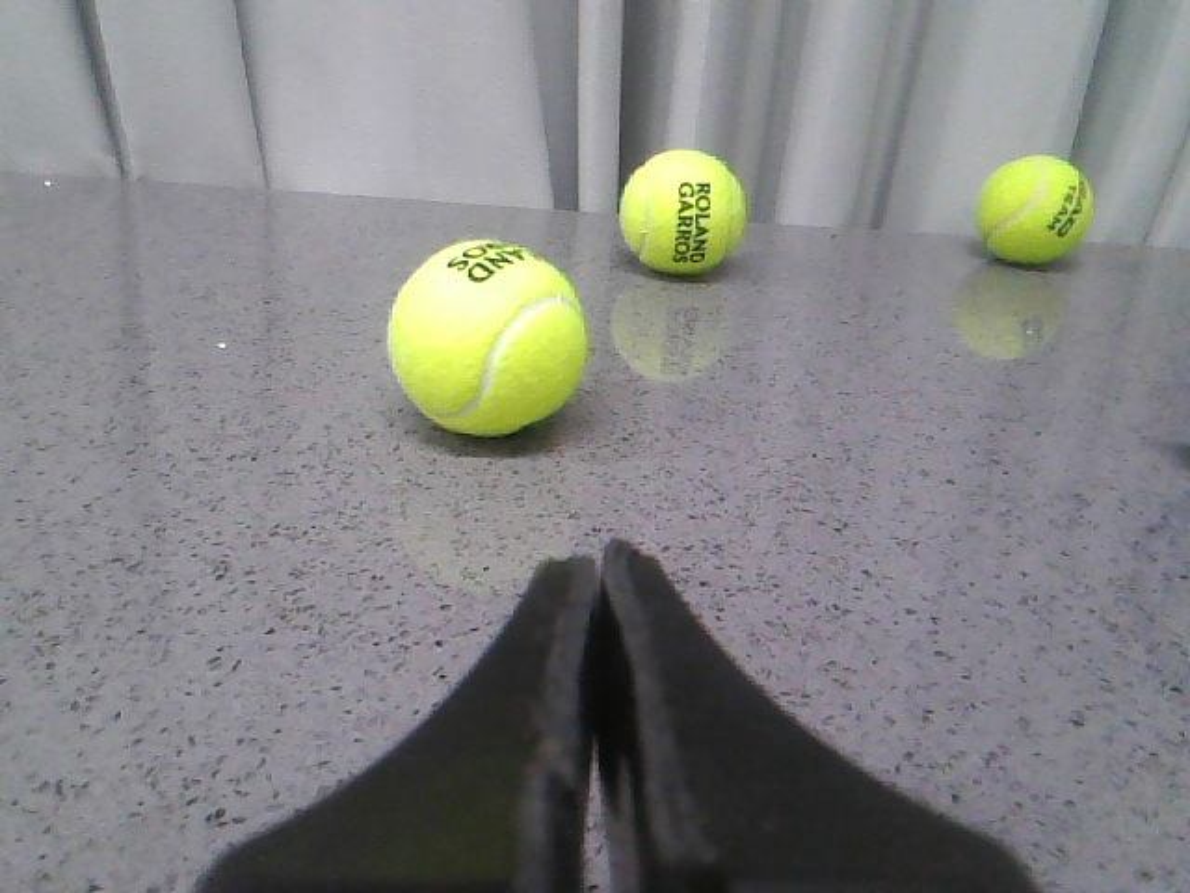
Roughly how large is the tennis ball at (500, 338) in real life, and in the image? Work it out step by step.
Actual span ≈ 6.6 cm
Edge pixels: (389, 338), (586, 338)
Span in the image = 586 - 389 = 197 px
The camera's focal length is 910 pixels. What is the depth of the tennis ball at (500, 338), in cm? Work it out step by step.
Depth = focal length × actual span / span in the image = 910 × 6.6 / 197 = 30.5 cm
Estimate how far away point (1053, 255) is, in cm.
55.6
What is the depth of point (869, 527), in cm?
28.8
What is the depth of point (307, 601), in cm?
23.9
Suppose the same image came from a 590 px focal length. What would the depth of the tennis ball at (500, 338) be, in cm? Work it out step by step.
Depth = focal length × actual span / span in the image = 590 × 6.6 / 197 = 19.8 cm
